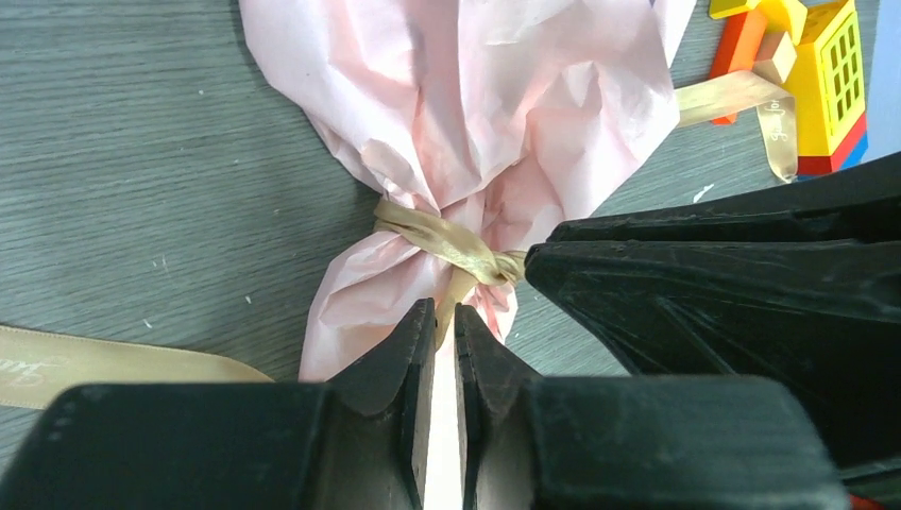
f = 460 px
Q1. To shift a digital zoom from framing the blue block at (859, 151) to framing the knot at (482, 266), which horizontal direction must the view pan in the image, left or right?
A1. Left

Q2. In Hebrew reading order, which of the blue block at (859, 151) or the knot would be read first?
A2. The blue block

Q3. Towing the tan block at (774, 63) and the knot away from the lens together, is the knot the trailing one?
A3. Yes

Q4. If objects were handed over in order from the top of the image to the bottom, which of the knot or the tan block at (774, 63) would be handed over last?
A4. The knot

